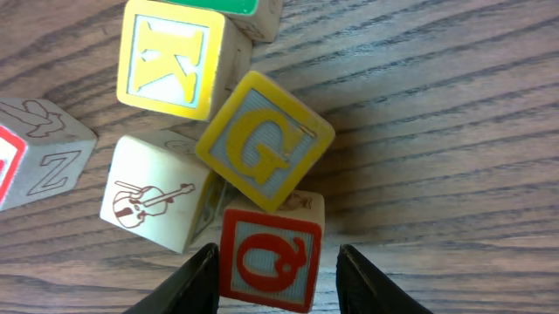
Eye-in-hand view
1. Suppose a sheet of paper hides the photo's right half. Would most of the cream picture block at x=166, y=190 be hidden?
no
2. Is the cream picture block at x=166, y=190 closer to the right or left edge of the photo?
left
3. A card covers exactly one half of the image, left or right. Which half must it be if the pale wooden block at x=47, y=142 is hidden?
left
